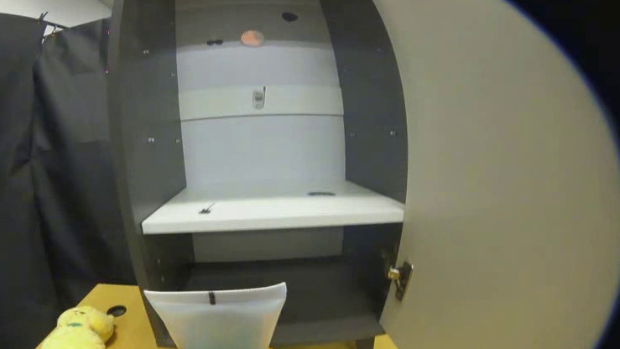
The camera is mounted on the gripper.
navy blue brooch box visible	no
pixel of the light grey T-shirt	no light grey T-shirt visible
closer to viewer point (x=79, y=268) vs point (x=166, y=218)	point (x=166, y=218)
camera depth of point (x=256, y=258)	52.9 centimetres
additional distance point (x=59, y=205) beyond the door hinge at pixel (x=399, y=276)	29.3 centimetres
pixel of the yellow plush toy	(x=78, y=339)
